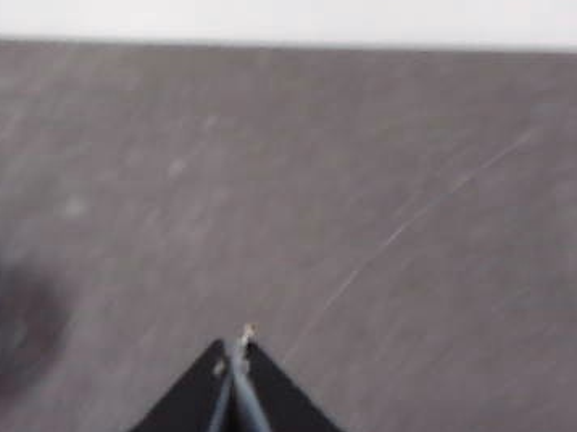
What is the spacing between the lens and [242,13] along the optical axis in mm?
772

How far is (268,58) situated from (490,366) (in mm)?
453

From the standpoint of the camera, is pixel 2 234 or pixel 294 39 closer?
pixel 2 234

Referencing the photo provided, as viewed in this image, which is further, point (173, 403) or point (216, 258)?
point (216, 258)

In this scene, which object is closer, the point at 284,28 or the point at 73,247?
the point at 73,247

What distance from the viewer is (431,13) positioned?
773mm

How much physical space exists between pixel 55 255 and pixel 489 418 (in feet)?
0.885

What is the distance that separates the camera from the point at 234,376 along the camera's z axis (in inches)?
4.41

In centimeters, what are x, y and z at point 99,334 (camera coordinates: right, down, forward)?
(-10.4, 6.5, 39.2)

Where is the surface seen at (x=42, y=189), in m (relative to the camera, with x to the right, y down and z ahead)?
(-0.178, -0.019, 0.515)

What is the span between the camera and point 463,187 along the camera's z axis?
1.763ft

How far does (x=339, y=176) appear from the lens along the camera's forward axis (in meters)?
0.546

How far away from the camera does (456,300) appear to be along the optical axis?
430 millimetres

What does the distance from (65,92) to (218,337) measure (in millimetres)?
363

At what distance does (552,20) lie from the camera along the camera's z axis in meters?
0.777

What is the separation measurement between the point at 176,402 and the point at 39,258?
1.220ft

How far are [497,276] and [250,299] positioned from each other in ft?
0.494

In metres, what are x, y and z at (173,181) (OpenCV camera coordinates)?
(-0.085, -0.026, 0.531)

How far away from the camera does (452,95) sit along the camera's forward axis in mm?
678

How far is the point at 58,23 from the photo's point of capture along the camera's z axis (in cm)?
77.7

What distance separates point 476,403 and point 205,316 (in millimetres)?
149

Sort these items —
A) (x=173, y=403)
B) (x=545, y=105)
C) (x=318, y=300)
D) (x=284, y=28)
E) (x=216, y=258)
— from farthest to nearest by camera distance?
(x=284, y=28) → (x=545, y=105) → (x=216, y=258) → (x=318, y=300) → (x=173, y=403)

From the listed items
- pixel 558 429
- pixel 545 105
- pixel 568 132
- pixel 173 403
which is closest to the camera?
pixel 173 403
